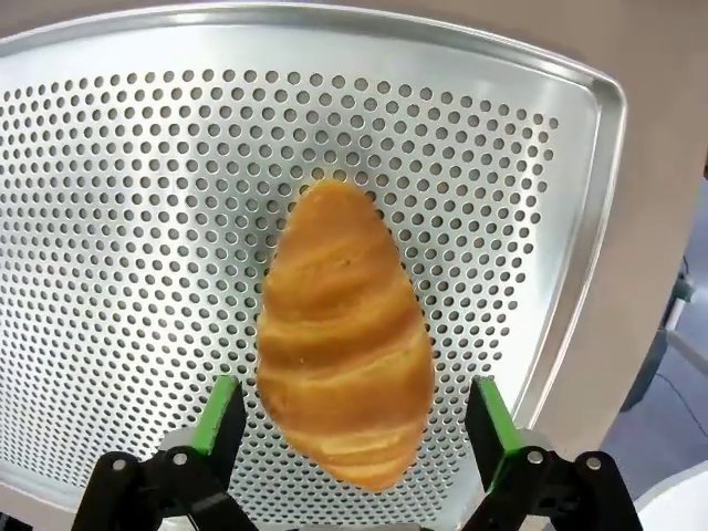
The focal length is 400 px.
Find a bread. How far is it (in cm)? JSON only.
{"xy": [344, 332], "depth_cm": 12.8}
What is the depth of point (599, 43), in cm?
13.3
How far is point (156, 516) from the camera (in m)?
0.078
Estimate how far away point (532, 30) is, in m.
0.131
